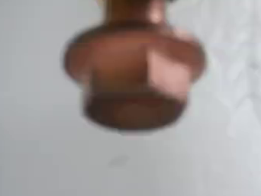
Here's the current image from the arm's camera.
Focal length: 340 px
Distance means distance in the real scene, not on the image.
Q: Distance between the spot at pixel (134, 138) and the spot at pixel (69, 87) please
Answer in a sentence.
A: The Euclidean distance from the spot at pixel (134, 138) to the spot at pixel (69, 87) measures 4.6 centimeters.
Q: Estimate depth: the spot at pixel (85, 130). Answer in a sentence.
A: Relative to the camera, the spot at pixel (85, 130) sits at a depth of 19.6 centimeters.
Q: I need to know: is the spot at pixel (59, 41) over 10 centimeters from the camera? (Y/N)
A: Y
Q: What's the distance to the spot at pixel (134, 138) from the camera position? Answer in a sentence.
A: The scene depth at the spot at pixel (134, 138) is 19.2 centimeters.
